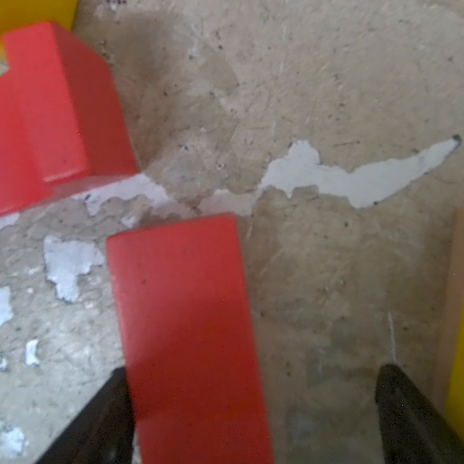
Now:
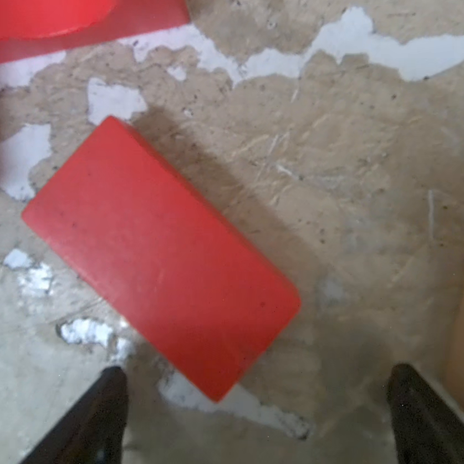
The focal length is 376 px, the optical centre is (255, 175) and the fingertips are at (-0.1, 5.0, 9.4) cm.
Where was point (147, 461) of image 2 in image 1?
out of view
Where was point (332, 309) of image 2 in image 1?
[305, 440]
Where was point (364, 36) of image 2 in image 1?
[312, 168]
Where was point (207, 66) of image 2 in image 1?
[160, 213]
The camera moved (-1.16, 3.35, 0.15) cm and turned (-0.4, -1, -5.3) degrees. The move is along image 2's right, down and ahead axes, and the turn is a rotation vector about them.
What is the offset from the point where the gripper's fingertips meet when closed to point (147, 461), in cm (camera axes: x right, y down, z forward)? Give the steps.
Match in image 1: out of view, so can't triangulate
Estimated depth ≈ 9.9 cm
Right of the camera ≈ -2.8 cm
Down from the camera ≈ 7.1 cm
Offset = (right, down, depth) − fingertips = (-2.8, 7.1, 9.9) − (-0.1, 5.0, 9.4) = (-2.7, 2.1, 0.5) cm
Is that point where the fingertips would close? no
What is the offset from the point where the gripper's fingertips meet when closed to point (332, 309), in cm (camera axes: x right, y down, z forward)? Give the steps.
Match in image 1: (305, 440)
Lens distortion: small
With the camera's turn undone = (305, 440) rotated by (0.4, 1, 5.3) degrees = (287, 440)
Parallax in y = 440 − 309 = 131 px
Pixels from centre = 440 − 175 = 265 px
Depth = (focal length × move down − pixels from centre × move ahead) / parallax = (376 × 3.35 − 265 × 0.15) / 131 = (1259.6 − 39.75) / 131 = 1219.85 / 131 = 9.3 cm
Right of the camera ≈ 1.9 cm
Down from the camera ≈ 3.1 cm
Offset = (right, down, depth) − fingertips = (1.9, 3.1, 9.3) − (-0.1, 5.0, 9.4) = (2.0, -1.9, -0.1) cm
Is that point where the fingertips would close? maybe
